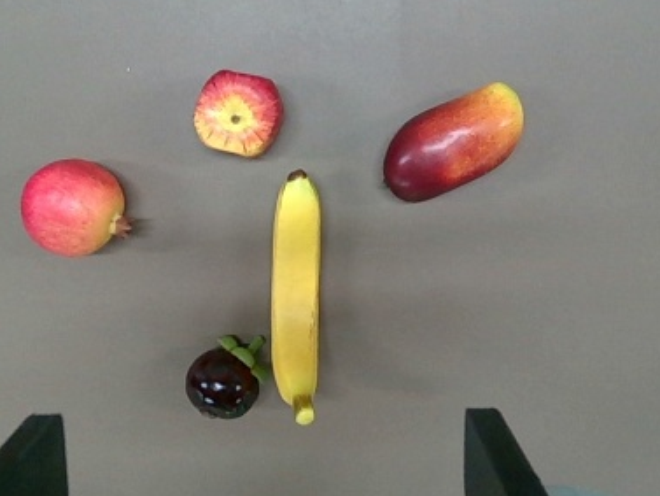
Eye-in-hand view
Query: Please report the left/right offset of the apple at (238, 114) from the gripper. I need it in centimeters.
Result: 4.5 to the left
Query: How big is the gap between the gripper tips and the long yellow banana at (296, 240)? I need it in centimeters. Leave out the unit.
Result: 37.7
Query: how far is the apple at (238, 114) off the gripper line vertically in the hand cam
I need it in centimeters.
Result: 7.3 up
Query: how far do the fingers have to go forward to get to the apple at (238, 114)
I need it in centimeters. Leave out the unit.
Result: 34.9
